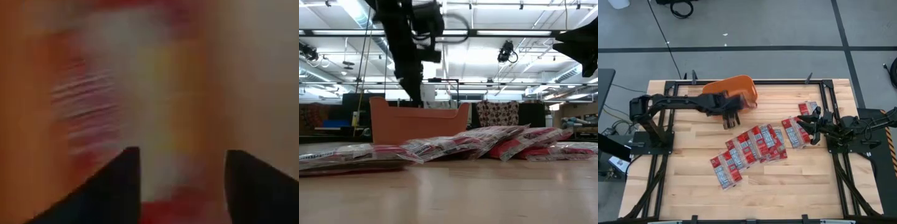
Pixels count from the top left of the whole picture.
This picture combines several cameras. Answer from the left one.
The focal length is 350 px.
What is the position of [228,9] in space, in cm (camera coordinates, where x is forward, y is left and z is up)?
(22.1, -5.0, 6.6)

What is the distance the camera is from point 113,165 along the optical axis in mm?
91

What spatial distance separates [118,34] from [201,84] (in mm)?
61

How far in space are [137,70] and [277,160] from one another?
0.10 m

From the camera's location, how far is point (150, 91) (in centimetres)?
21.6

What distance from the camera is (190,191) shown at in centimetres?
21.2

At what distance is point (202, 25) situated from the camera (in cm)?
21.8

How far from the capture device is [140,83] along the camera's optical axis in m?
0.22

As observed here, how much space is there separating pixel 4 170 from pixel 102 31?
12.1cm

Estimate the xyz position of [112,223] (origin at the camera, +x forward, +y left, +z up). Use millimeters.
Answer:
(66, 7, -21)

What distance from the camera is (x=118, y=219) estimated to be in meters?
0.07

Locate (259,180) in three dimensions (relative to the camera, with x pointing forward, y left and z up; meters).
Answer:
(0.080, -0.025, -0.016)

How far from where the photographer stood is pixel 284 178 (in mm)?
82

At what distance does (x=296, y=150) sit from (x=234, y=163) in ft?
0.43

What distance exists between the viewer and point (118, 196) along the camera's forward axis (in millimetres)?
75

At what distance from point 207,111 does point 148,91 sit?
3.9 centimetres

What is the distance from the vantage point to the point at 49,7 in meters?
0.23

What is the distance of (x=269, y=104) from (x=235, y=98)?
0.02 m
